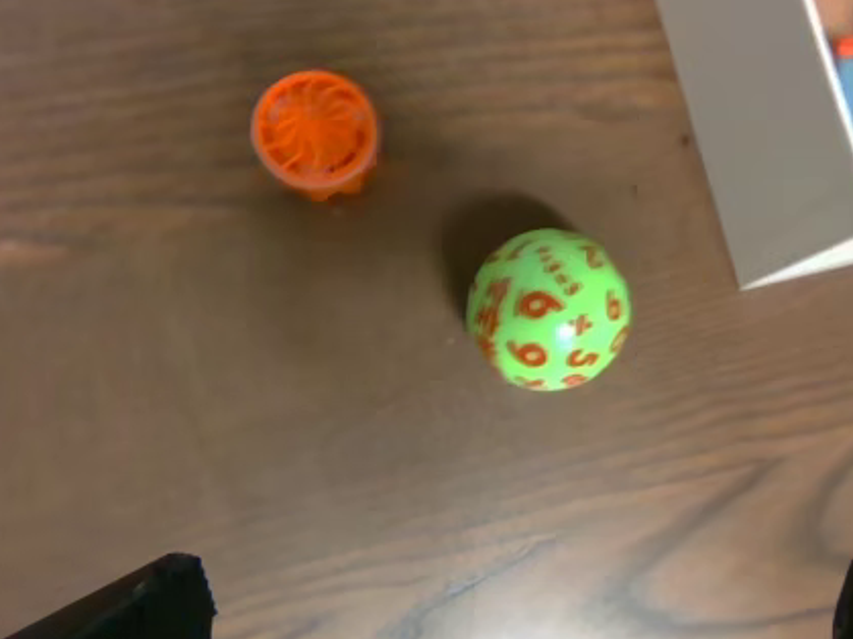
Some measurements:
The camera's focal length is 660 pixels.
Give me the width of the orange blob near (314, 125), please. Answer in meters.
roughly 0.055 meters

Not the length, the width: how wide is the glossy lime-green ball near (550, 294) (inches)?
I'd put it at 2.4 inches.

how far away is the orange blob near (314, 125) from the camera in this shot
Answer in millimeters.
283 millimeters, roughly.

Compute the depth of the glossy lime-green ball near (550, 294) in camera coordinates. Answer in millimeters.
244 millimeters.

